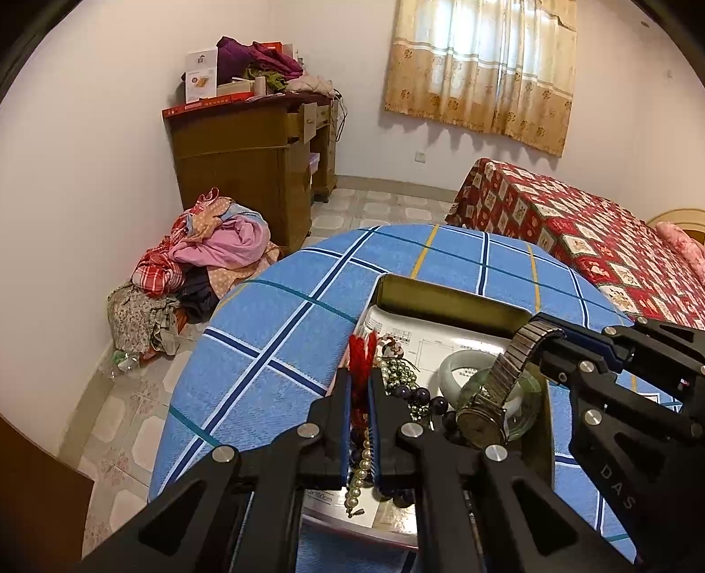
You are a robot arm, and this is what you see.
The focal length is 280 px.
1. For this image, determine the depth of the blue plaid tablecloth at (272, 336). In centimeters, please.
21.7 centimeters.
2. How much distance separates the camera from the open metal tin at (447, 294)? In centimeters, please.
23.0 centimeters.
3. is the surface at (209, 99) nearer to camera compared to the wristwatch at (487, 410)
No.
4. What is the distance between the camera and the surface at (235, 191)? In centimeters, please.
106.5 centimeters.
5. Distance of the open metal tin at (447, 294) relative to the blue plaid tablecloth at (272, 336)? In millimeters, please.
152 millimeters.
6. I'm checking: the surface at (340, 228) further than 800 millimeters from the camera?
Yes.
